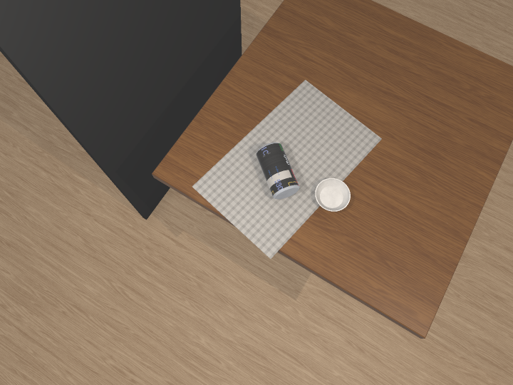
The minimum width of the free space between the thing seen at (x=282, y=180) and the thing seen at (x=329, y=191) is 1.6 inches.
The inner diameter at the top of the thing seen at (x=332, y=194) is 3.1 inches.
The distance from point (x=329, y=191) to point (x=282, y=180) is 5.2 inches.
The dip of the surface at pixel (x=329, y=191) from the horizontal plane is 0°.
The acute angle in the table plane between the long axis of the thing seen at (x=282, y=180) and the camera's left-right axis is 70°.
